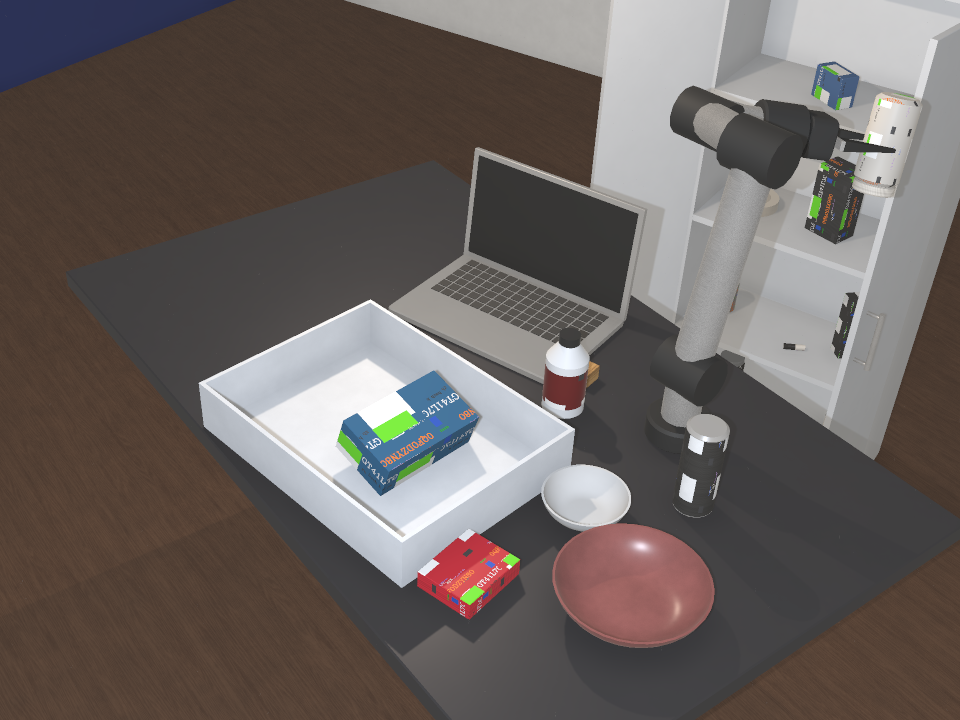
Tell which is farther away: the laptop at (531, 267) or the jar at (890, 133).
laptop
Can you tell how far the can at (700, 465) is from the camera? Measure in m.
1.48
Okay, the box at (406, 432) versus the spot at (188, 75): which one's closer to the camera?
box at (406, 432)
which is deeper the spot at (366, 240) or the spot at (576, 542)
spot at (366, 240)
